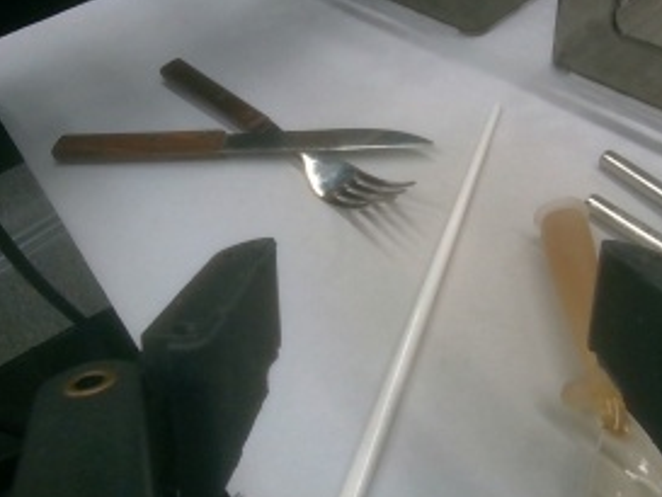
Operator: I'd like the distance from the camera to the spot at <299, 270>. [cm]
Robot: About 22.3 centimeters
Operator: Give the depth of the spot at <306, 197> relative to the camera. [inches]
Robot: About 9.8 inches
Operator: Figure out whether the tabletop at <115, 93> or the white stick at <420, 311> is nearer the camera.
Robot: The white stick
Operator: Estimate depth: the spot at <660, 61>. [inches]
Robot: About 8.5 inches
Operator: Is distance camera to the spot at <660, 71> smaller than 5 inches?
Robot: No
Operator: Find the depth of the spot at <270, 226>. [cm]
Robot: About 24.2 centimeters
